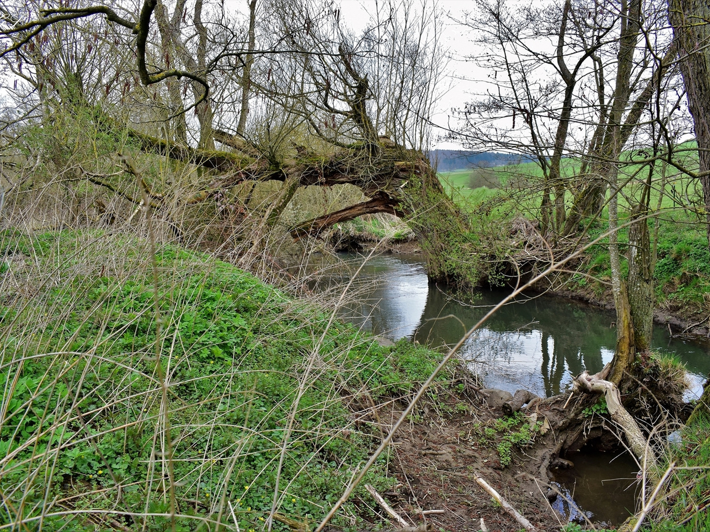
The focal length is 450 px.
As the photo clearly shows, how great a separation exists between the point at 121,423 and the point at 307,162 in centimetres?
835

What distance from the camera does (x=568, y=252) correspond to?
7632 mm

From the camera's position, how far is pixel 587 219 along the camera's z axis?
367 inches

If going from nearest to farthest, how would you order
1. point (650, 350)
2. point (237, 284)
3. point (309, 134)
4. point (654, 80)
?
point (654, 80)
point (237, 284)
point (650, 350)
point (309, 134)

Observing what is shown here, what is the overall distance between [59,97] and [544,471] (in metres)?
8.62

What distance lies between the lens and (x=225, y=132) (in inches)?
381

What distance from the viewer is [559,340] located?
10156 millimetres

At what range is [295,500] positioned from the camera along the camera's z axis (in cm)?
294

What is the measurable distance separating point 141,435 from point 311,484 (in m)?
1.19

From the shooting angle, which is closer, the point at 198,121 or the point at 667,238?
the point at 198,121

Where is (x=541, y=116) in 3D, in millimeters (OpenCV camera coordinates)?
(1662, -1336, 3990)

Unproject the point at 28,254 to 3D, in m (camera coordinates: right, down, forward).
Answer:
(-3.60, -0.12, 4.95)

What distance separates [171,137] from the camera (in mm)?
9099

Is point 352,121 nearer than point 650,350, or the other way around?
point 650,350

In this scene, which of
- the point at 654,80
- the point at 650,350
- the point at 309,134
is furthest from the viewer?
the point at 309,134

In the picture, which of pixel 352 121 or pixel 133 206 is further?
pixel 352 121

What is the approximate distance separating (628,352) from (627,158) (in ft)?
8.52

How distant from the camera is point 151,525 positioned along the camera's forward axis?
2.11 metres

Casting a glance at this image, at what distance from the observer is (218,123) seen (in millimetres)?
9322

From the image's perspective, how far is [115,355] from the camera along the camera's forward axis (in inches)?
115

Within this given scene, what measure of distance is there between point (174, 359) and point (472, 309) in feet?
33.4

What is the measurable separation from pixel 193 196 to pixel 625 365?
6.01 metres

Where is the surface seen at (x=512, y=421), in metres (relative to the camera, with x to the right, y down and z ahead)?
(1.97, 1.95, 5.62)
